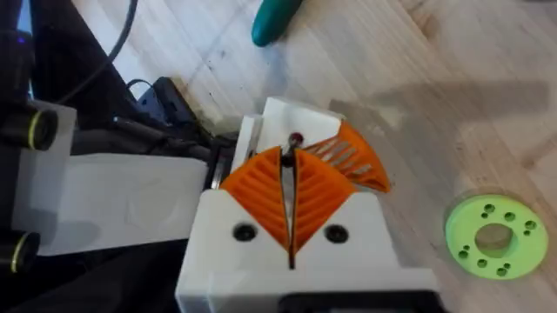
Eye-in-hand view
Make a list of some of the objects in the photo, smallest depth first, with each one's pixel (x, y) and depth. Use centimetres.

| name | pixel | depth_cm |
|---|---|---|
| green round disc | [527, 247] | 31.5 |
| dark green object | [273, 17] | 36.1 |

